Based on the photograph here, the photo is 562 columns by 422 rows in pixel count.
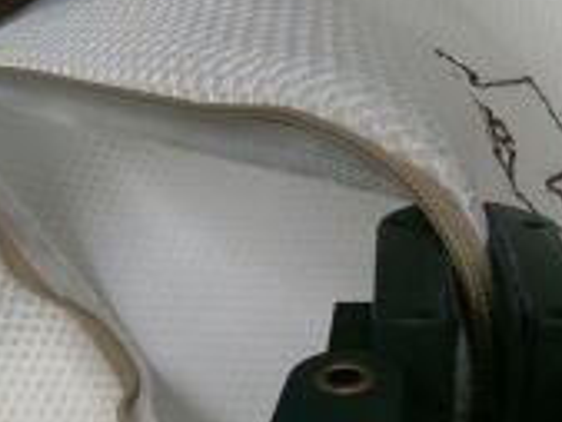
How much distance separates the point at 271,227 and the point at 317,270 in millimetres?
20

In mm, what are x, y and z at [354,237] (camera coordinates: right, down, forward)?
(23, 8, 219)

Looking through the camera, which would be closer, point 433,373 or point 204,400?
point 433,373

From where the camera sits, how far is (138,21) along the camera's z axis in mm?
172

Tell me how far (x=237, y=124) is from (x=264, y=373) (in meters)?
0.09

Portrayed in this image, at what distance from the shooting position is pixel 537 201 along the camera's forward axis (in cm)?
21.2

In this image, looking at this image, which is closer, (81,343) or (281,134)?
(281,134)

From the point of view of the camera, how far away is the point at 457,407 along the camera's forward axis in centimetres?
8.9

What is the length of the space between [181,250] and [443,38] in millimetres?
110

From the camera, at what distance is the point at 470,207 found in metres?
0.10

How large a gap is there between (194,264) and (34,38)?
7.6 centimetres

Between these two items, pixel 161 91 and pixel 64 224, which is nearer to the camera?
pixel 161 91

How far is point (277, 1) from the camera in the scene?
169 mm

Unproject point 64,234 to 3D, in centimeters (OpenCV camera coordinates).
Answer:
(-6.2, 0.7, 22.5)

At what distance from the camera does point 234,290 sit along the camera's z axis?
218mm

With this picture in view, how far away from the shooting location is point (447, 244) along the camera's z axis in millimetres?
96

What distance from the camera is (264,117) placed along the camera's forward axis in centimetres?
13.4
